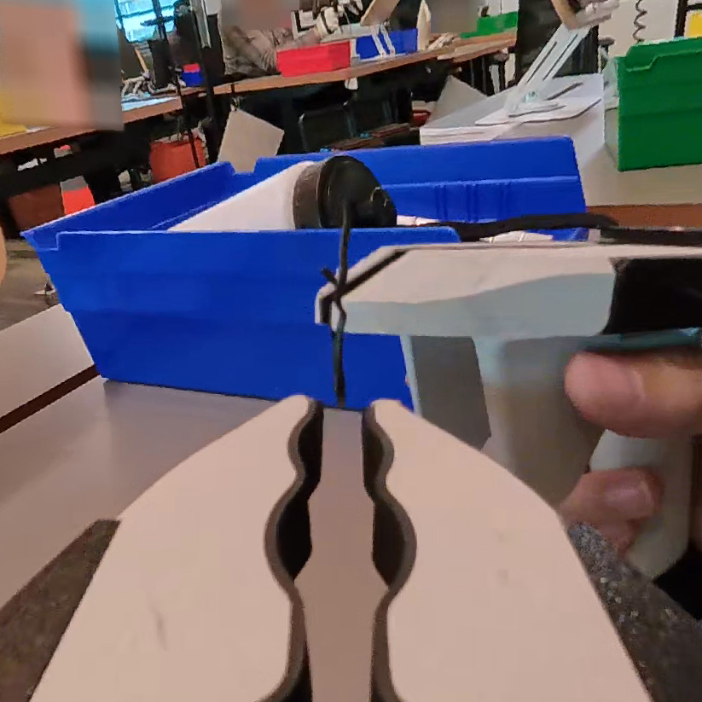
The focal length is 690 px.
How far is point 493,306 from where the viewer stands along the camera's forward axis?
140mm

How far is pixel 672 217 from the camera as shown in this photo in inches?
24.41

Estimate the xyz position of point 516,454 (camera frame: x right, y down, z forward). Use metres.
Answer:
(0.037, 0.025, 0.152)

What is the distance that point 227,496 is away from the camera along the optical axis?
0.097 meters

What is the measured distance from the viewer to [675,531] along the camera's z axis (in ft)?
0.606

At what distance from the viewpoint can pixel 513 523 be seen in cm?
9.1

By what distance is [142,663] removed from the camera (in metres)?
0.069

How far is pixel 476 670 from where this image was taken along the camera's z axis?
6.8 centimetres

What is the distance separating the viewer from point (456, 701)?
0.213ft

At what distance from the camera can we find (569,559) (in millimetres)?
84
